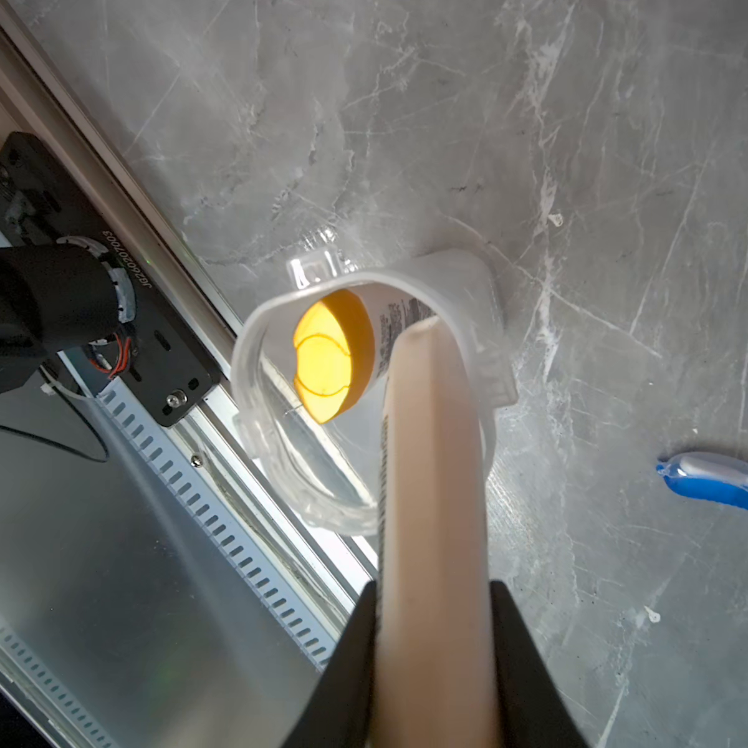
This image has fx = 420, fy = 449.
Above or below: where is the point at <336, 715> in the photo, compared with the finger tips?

Below.

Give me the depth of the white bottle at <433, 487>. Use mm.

About 81 mm.

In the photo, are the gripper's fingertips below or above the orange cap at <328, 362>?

Below.

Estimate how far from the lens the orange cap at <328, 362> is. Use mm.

About 138 mm.

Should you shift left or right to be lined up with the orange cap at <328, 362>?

Left.

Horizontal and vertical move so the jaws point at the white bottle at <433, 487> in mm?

Left: 1 mm, then up: 32 mm.

